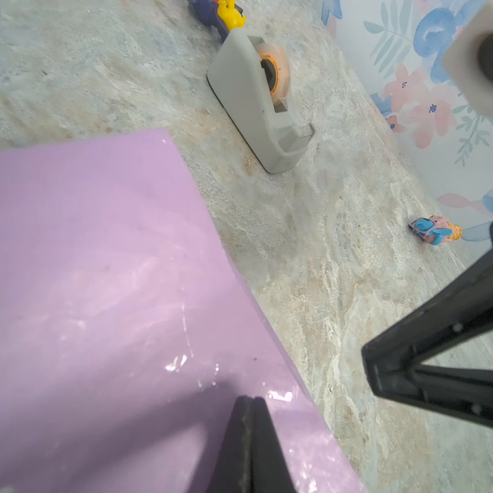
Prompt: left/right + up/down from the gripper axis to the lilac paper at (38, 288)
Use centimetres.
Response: 4.9 cm left and 5.2 cm up.

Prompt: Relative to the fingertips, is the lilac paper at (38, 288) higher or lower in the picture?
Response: In the picture, the lilac paper at (38, 288) appears higher than the fingertips.

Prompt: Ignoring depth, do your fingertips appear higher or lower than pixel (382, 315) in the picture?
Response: The fingertips are lower in the picture.

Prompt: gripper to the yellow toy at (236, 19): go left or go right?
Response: The answer is left.

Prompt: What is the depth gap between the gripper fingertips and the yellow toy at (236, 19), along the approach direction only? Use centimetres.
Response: Estimated 30.8 cm.

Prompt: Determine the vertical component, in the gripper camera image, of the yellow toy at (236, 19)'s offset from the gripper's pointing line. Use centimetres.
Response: About 16.4 cm up.

